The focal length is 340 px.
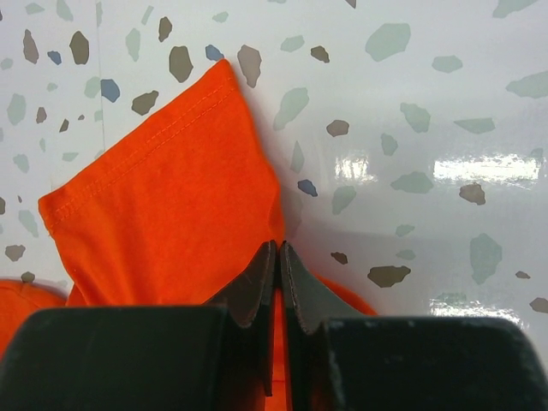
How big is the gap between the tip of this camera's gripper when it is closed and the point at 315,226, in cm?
2.8

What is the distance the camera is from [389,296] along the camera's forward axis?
0.162 metres

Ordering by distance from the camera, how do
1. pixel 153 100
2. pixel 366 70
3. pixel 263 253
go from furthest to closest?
pixel 153 100 → pixel 366 70 → pixel 263 253

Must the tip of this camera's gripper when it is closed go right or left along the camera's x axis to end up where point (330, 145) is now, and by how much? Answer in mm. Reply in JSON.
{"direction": "right", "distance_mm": 25}

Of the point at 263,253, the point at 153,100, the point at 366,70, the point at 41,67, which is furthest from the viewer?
the point at 41,67

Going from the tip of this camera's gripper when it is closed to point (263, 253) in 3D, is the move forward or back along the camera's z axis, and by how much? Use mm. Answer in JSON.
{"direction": "back", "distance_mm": 23}

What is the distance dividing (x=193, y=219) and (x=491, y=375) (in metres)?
0.169

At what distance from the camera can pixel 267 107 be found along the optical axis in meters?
0.168

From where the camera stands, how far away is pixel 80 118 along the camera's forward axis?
0.204 m

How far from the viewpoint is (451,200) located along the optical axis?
148 millimetres

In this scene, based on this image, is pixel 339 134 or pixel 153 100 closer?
pixel 339 134

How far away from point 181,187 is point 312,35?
102mm

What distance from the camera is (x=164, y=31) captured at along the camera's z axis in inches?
7.07

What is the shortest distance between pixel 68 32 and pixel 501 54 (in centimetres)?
23.0

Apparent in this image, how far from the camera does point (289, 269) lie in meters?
0.108

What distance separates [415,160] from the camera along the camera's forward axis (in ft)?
0.493

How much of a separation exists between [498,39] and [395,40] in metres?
0.040

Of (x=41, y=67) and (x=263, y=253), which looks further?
(x=41, y=67)

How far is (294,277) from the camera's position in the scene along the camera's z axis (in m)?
0.101

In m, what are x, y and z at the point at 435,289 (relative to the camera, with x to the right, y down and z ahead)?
(0.071, 0.037, 0.155)

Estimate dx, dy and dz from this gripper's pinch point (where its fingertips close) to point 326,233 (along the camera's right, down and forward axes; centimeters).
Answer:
(2.4, -0.7, 1.8)

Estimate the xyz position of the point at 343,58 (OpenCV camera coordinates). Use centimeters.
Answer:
(2.9, -7.0, 15.4)

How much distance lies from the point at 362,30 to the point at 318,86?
0.030 meters

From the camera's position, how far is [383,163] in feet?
0.508

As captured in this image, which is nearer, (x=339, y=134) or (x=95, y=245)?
(x=339, y=134)

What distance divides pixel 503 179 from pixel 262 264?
0.108 meters

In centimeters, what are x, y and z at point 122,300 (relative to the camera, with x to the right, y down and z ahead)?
(-9.6, 5.5, 20.3)
